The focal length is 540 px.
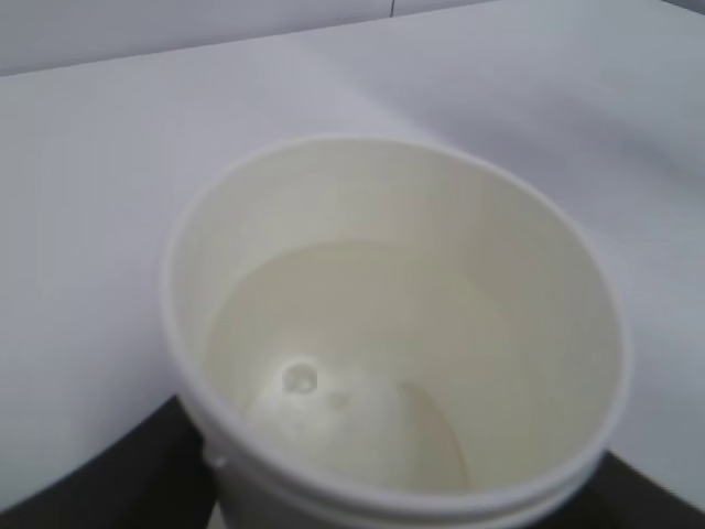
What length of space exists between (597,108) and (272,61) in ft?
0.744

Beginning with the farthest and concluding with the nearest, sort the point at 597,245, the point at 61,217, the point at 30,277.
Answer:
the point at 597,245 → the point at 61,217 → the point at 30,277

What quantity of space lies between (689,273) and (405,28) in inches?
12.40

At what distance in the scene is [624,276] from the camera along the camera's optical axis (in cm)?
23.4

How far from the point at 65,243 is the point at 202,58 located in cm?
19.4

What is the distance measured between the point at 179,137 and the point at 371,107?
0.119m

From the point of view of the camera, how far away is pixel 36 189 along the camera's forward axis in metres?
0.228

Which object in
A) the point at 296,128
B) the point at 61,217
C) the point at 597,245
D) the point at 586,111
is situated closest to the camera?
the point at 61,217

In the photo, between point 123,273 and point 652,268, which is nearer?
point 123,273

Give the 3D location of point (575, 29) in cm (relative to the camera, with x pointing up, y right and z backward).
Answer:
(20.8, 21.4, -52.7)

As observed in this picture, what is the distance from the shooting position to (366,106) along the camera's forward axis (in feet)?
1.096

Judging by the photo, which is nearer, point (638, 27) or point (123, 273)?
point (123, 273)

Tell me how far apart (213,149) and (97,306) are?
113 mm

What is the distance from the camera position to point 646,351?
0.659 ft

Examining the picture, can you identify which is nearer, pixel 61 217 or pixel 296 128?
pixel 61 217

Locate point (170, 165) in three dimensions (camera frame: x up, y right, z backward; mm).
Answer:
(37, -86, -254)

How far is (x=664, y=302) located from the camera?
224 mm

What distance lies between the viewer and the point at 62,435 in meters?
0.146

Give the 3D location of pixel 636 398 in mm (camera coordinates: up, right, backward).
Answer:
(-51, 94, -182)

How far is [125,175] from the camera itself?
243 millimetres

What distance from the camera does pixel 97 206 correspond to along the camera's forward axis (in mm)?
224

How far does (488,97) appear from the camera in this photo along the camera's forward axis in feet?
1.214

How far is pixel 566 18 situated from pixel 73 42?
1.499 ft
